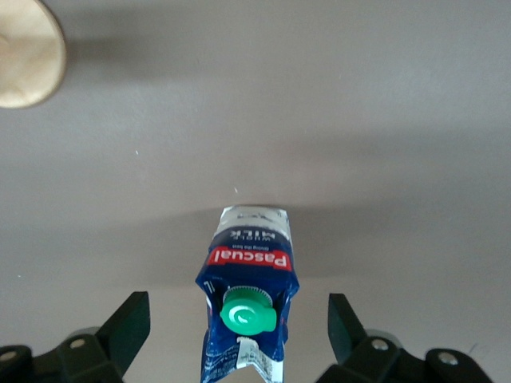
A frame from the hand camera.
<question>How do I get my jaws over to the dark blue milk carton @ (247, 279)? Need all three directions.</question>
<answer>Right by 0.4 cm, up by 0.4 cm, forward by 3.7 cm</answer>
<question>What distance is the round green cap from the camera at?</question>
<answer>Roughly 19.2 cm</answer>
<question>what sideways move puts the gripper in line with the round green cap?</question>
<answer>Right by 0.4 cm</answer>
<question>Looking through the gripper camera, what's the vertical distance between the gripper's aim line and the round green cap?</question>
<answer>Down by 1.4 cm</answer>
